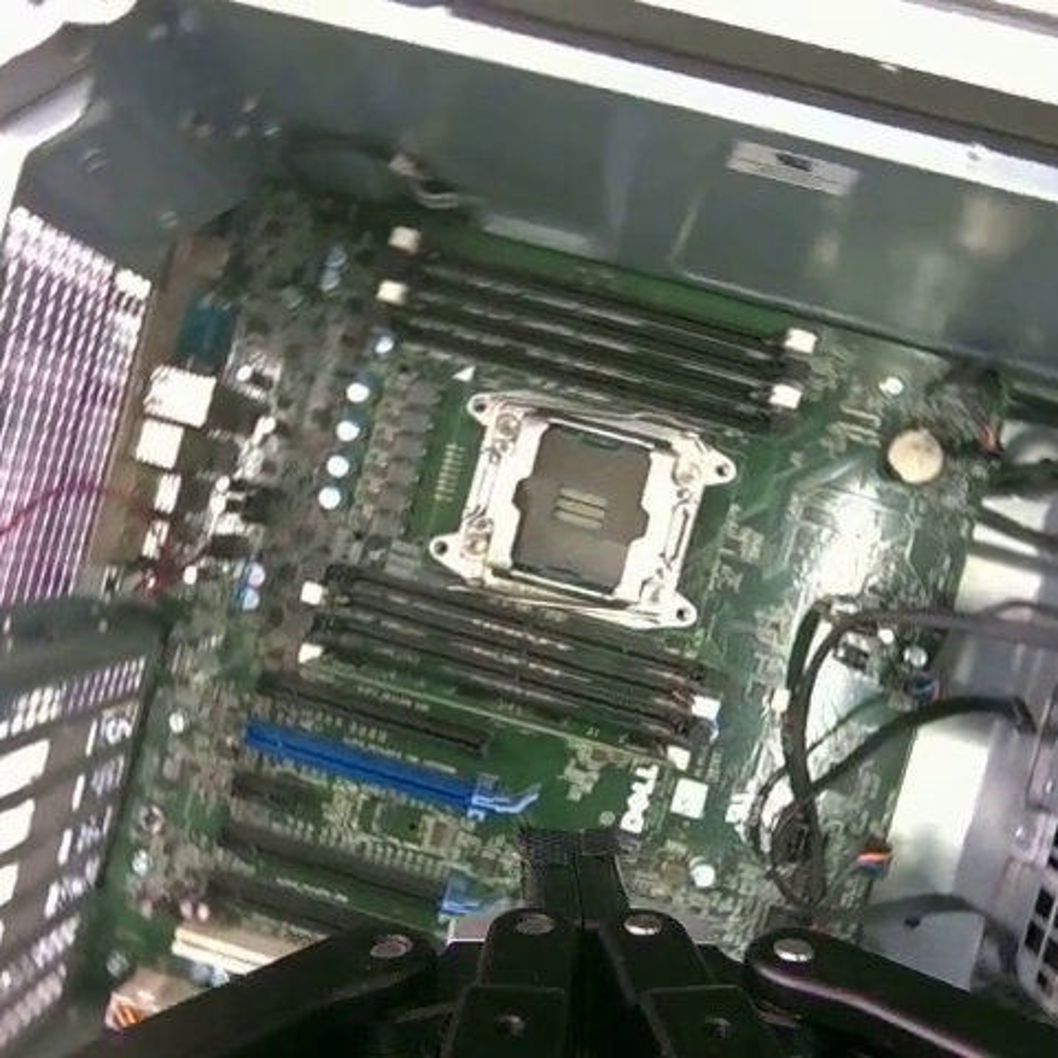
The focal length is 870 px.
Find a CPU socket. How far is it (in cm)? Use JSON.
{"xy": [585, 494], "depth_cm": 32.6}
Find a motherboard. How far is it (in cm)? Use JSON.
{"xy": [536, 516], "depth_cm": 32.7}
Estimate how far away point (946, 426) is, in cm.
32.0
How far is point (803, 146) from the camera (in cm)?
19.2
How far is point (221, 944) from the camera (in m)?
0.33
